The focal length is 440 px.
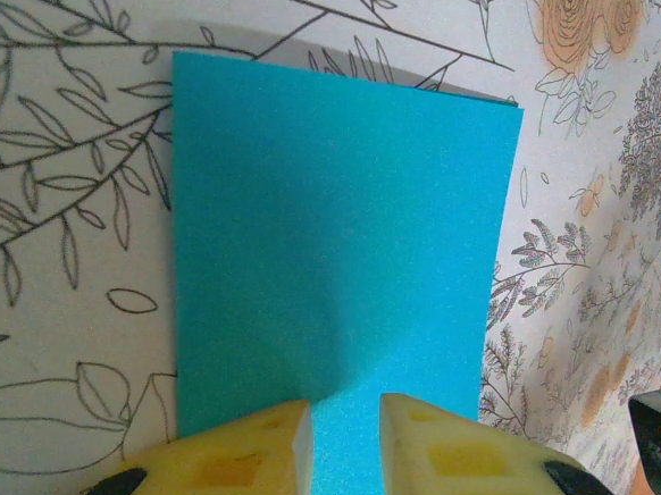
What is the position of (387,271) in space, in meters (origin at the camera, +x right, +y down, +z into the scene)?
(0.013, 0.005, 0.098)

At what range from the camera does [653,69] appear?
186 millimetres

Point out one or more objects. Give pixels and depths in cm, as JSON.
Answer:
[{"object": "flat sheet", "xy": [343, 209], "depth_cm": 8.5}]

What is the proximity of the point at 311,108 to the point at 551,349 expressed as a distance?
159 mm

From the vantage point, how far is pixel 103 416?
65 mm

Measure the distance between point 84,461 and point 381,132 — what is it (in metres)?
0.07

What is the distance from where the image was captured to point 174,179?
6.4 centimetres

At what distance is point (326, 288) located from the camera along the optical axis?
0.09 m

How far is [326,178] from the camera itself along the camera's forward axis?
81 millimetres

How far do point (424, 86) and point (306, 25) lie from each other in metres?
0.03

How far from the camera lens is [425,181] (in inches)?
3.88

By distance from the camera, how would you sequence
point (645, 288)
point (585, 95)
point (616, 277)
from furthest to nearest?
point (645, 288), point (616, 277), point (585, 95)

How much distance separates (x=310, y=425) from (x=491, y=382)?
8.8 centimetres

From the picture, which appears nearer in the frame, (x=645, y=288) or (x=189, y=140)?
(x=189, y=140)

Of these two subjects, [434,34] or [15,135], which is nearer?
[15,135]

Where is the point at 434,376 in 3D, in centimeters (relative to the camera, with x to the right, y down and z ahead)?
(2.8, 3.5, 11.9)

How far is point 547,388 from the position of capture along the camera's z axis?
0.19 meters

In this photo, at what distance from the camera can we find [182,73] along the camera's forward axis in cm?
6.1
